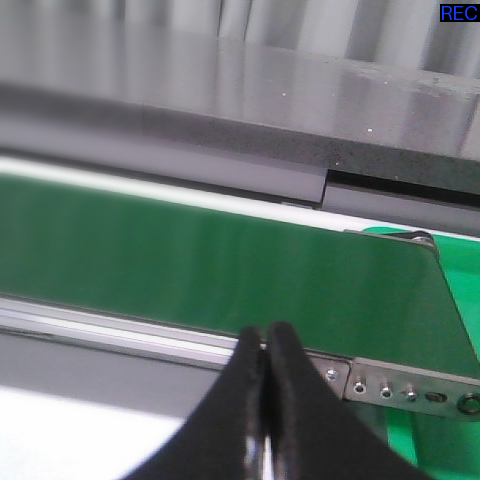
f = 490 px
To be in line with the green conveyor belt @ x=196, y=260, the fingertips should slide 51 mm to the left.
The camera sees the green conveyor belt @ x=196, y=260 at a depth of 341 mm.
